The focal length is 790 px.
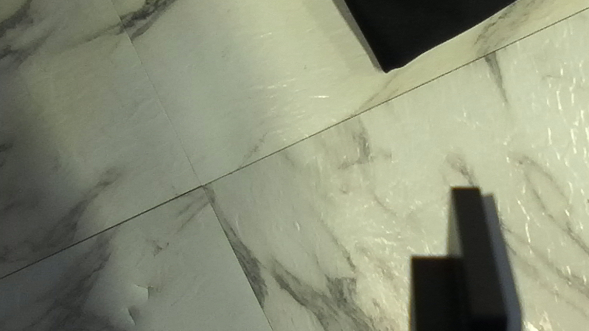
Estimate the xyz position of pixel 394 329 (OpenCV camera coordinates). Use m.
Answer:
(0.057, 0.094, 0.456)

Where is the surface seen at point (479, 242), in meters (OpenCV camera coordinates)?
(0.029, 0.012, 0.125)

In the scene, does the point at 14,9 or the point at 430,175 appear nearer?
the point at 430,175

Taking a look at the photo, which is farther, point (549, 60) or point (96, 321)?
point (96, 321)

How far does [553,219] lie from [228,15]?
0.212 meters

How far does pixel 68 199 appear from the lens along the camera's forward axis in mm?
482

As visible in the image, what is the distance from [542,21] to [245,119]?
0.171 metres

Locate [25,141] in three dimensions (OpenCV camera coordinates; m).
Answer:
(-0.152, -0.013, 0.484)

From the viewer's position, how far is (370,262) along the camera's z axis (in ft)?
1.494

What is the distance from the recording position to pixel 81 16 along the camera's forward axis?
1.550 feet

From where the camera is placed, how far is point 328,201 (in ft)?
1.498

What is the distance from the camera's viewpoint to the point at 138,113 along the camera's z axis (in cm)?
47.1

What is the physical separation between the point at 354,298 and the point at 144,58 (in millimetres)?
178

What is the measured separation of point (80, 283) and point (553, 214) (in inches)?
10.83

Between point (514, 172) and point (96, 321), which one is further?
point (96, 321)

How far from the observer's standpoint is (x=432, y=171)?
44.6cm

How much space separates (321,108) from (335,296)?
10.7 cm

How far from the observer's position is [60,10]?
47.4 centimetres

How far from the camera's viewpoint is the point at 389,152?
449 mm

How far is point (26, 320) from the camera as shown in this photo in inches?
19.38

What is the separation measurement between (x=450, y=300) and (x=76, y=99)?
1.265 feet
